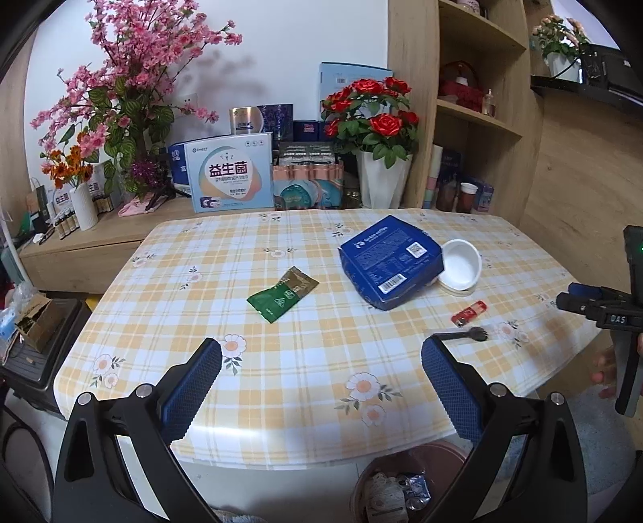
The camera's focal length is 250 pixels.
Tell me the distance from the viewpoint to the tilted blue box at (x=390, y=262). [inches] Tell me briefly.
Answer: Looks like 15 in.
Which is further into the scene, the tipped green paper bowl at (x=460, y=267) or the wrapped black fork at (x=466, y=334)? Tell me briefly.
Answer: The tipped green paper bowl, I'd say.
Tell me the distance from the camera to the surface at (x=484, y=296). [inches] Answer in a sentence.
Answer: The surface at (x=484, y=296) sits about 15 in away.
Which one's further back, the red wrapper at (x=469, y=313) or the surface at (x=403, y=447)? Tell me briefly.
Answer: The red wrapper at (x=469, y=313), I'd say.
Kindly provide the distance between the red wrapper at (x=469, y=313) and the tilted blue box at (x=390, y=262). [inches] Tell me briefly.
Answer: Approximately 6 in.
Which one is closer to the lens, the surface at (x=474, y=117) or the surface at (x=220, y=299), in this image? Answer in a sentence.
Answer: The surface at (x=220, y=299) is closest.
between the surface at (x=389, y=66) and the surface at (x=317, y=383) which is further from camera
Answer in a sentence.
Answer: The farther one is the surface at (x=389, y=66).
